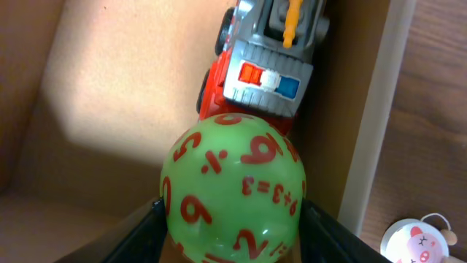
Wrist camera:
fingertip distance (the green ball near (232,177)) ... 2.4 centimeters.
